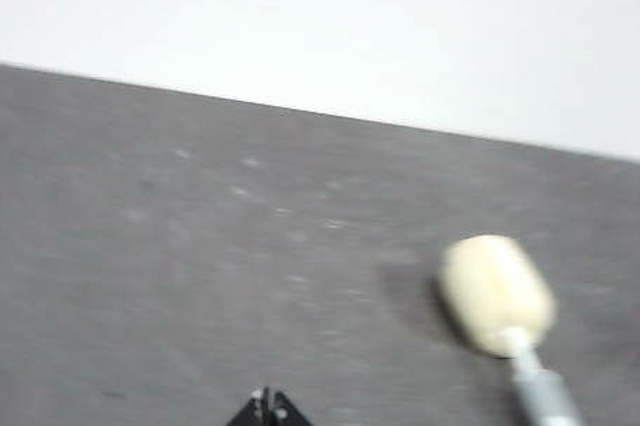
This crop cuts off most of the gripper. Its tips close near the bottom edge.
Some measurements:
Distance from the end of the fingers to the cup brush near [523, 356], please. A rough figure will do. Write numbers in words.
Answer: Twenty-eight centimetres
